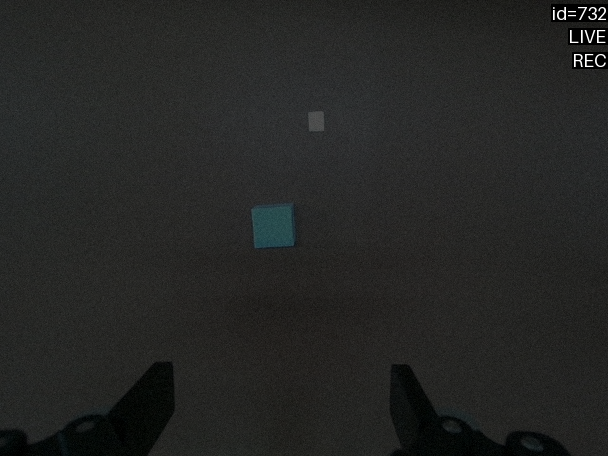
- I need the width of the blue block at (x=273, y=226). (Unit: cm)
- 6.5 centimetres.
